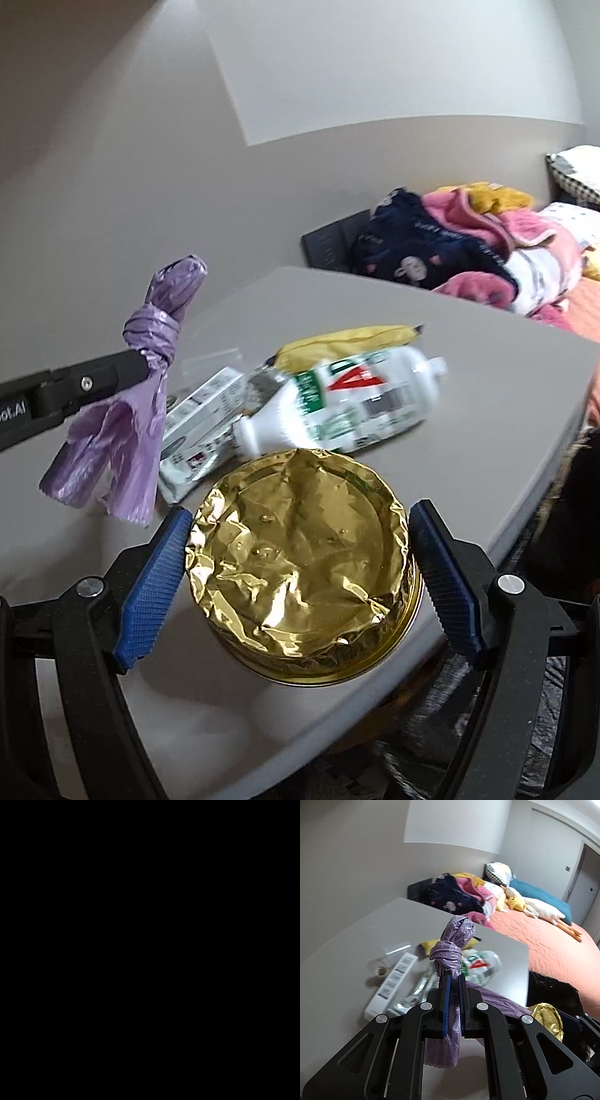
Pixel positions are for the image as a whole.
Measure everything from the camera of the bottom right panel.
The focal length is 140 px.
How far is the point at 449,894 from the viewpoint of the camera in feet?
1.933

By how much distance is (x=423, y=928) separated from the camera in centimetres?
38.4

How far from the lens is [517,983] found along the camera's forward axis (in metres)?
0.291

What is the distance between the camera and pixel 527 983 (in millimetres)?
296

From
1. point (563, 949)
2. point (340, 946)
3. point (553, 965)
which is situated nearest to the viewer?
point (340, 946)

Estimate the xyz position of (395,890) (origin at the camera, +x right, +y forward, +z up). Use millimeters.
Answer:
(-204, 471, 218)

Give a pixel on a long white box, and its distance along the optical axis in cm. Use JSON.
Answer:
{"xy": [392, 982], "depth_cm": 22.0}

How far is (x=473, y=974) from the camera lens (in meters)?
0.254

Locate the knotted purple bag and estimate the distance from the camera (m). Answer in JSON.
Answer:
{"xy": [450, 948], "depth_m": 0.130}

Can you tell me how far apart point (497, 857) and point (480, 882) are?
1.902 metres

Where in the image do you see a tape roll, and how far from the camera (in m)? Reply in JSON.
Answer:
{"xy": [381, 972], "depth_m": 0.241}

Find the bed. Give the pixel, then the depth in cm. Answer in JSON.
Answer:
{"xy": [559, 948], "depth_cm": 97.4}

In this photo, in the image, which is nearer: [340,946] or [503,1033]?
[503,1033]

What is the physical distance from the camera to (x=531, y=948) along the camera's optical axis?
2.967ft

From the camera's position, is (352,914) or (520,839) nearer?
(352,914)

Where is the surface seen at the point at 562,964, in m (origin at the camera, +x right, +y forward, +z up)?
(0.848, 0.829, -0.112)

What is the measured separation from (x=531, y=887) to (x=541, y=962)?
1.398 meters

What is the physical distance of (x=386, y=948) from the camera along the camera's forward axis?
1.018 ft

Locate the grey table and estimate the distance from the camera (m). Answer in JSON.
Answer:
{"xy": [339, 948], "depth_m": 0.281}

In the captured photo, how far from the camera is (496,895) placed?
1.301m

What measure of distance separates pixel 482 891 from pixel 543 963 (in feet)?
2.065

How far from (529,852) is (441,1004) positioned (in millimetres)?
3066
